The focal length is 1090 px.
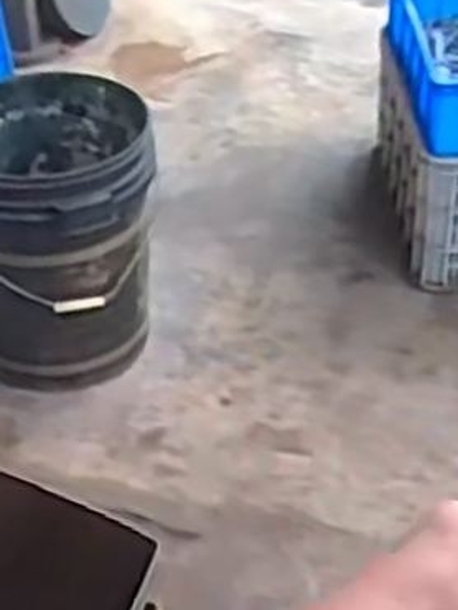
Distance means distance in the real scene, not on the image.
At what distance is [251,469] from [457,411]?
361 mm

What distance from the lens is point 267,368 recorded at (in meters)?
1.95

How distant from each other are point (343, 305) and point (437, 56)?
0.58m

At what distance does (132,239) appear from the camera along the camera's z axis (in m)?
1.80

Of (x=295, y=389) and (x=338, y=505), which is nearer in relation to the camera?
(x=338, y=505)

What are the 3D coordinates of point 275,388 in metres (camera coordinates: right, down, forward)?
(0.077, 0.138, 1.906)

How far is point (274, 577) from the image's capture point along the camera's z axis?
1580 millimetres

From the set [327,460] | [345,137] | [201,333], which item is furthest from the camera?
[345,137]

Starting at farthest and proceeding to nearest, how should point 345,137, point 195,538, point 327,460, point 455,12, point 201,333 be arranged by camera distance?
point 345,137
point 455,12
point 201,333
point 327,460
point 195,538

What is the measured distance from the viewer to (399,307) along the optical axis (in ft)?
6.87

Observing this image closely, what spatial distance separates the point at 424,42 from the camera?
218.5 cm

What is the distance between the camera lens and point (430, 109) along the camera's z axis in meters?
1.91

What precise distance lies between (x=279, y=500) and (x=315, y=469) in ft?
0.44

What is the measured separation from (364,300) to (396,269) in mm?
135

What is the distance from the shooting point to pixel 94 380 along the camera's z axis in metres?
1.89

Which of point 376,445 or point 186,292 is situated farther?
point 186,292

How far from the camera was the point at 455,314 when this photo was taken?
2093mm

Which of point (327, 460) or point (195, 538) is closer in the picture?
point (195, 538)

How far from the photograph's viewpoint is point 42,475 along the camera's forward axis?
1.66 m

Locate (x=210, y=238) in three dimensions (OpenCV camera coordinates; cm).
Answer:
(-3.9, -13.7, 224.4)

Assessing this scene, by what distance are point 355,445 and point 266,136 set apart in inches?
41.07

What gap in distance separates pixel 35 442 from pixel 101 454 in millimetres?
108

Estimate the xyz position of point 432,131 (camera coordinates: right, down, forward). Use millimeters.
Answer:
(353, -304, 1921)
